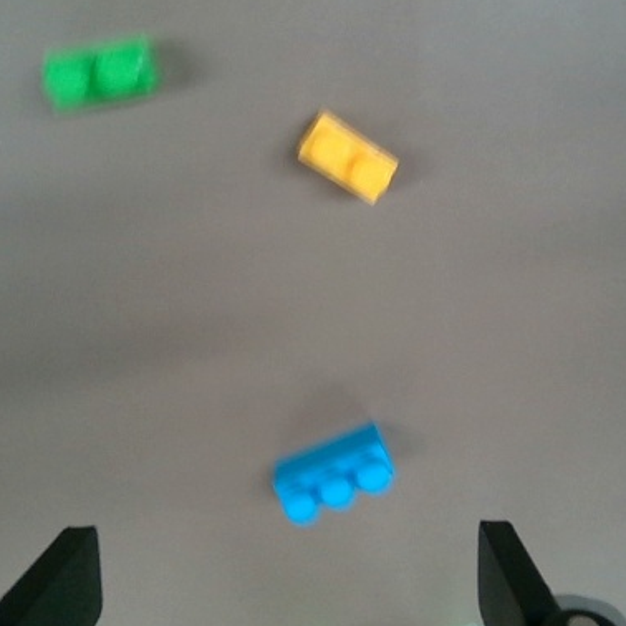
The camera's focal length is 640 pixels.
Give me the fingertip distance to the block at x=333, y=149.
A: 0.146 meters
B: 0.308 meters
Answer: B
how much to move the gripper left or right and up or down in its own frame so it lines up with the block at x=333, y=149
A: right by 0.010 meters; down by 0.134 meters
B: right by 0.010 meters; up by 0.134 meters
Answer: B
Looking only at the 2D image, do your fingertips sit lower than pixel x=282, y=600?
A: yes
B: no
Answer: B
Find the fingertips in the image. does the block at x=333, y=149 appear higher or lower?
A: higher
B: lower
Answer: A
